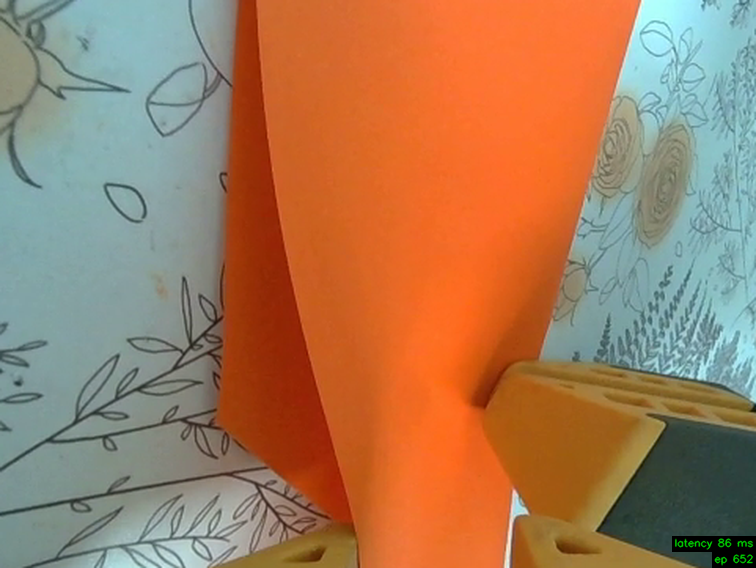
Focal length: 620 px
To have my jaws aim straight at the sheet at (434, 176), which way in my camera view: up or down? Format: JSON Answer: {"answer": "up"}
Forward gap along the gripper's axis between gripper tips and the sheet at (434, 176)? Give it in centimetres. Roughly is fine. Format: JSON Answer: {"answer_cm": 4}
